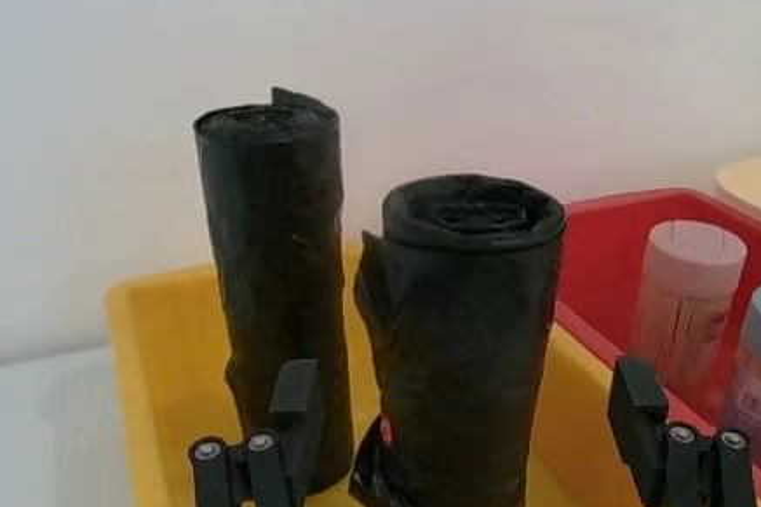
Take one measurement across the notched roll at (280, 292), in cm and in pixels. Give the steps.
Actual size ≈ 4.3 cm
Endpoints: (222, 300), (341, 285)
Size in the image = √((341 - 222)² + (300 - 285)²) = 120 px
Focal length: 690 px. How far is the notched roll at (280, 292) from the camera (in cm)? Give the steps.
Distance = focal length × actual size / size in the image = 690 × 4.3 / 120 = 24.7 cm
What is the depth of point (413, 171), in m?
0.45
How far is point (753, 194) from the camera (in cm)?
49.8
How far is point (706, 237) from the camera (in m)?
0.36
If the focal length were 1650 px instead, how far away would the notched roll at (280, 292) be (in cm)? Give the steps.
Distance = focal length × actual size / size in the image = 1650 × 4.3 / 120 = 59.1 cm
